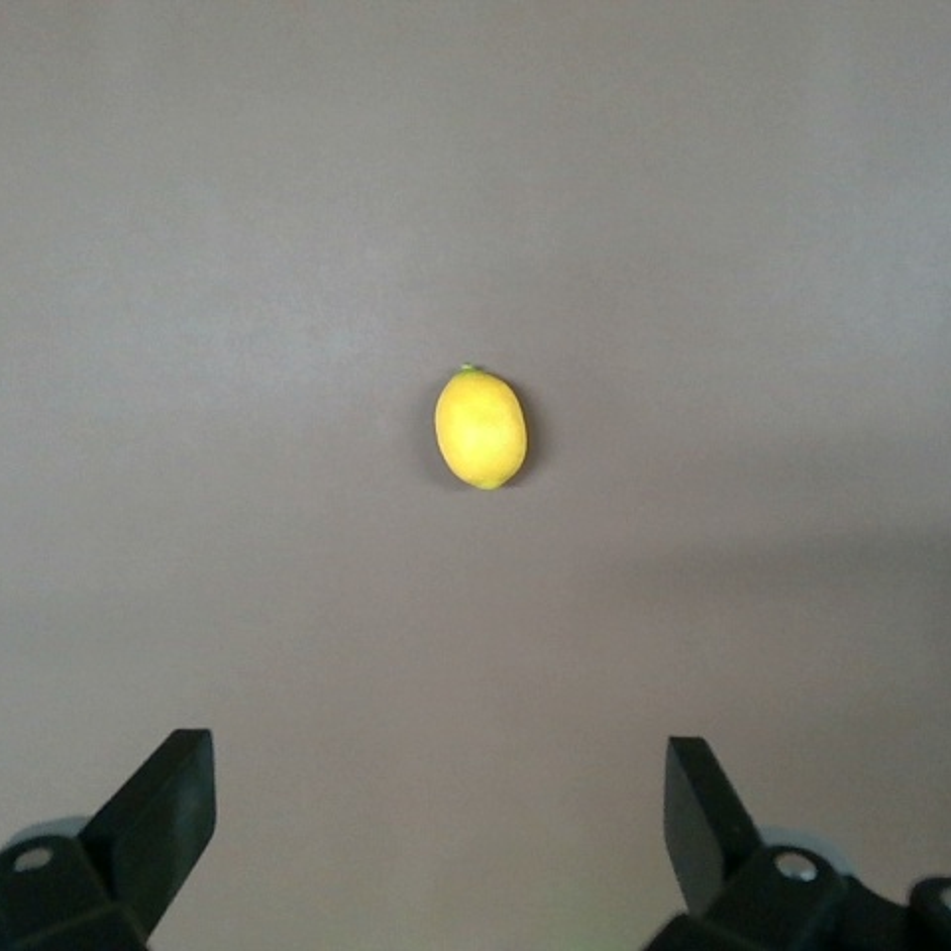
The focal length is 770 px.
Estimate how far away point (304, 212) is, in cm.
58.3
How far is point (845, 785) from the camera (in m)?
0.614
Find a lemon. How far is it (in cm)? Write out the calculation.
Location: (480, 430)
Edge pixels: (481, 369), (481, 488)
Apparent size = 488 - 369 = 119 px
Actual size ≈ 8.7 cm
Distance = focal length · actual size / apparent size = 770 · 8.7 / 119 = 56.3 cm
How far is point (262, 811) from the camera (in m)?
0.651
